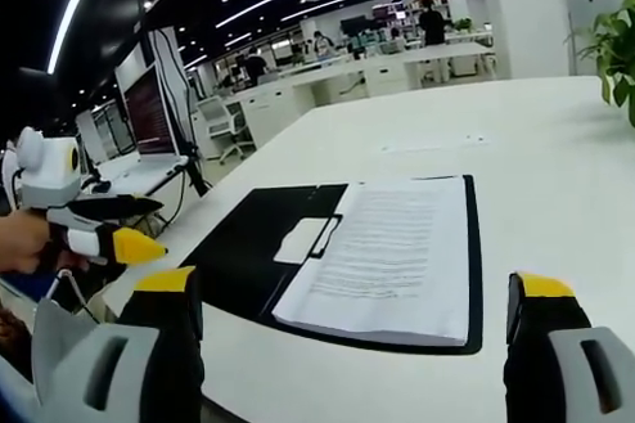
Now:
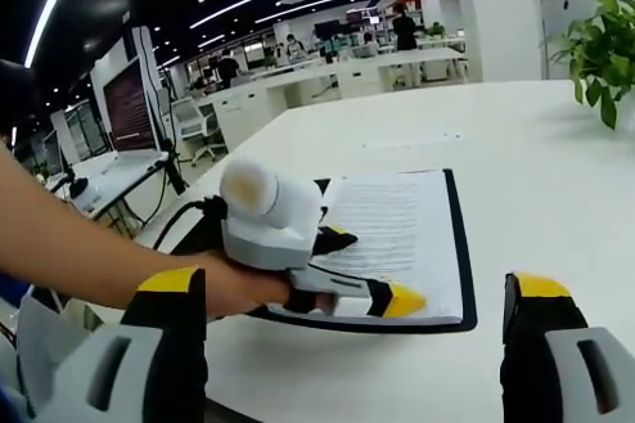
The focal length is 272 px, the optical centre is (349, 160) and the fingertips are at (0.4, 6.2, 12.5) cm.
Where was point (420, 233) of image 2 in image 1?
[434, 246]
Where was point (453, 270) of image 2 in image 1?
[463, 288]
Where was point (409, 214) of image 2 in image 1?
[424, 224]
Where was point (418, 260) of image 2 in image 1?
[428, 275]
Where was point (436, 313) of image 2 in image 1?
[442, 334]
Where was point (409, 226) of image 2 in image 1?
[423, 238]
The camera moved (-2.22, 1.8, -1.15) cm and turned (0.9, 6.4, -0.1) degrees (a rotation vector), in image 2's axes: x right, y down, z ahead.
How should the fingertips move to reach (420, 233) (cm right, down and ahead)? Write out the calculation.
In image 1: (434, 246)
Lens distortion: too large to triangulate
Estimated depth ≈ 33.7 cm
Right of the camera ≈ 9.2 cm
Down from the camera ≈ 9.5 cm
From the fingertips = (right, down, depth) - fingertips = (9.2, 9.5, 33.7) - (0.4, 6.2, 12.5) = (8.8, 3.3, 21.2) cm
Is that point where the fingertips would close? no
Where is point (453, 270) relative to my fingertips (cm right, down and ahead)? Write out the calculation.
In image 1: (463, 288)
Lens distortion: too large to triangulate
Estimated depth ≈ 26.8 cm
Right of the camera ≈ 11.4 cm
Down from the camera ≈ 12.2 cm
From the fingertips = (right, down, depth) - fingertips = (11.4, 12.2, 26.8) - (0.4, 6.2, 12.5) = (11.0, 6.0, 14.3) cm
Is that point where the fingertips would close? no
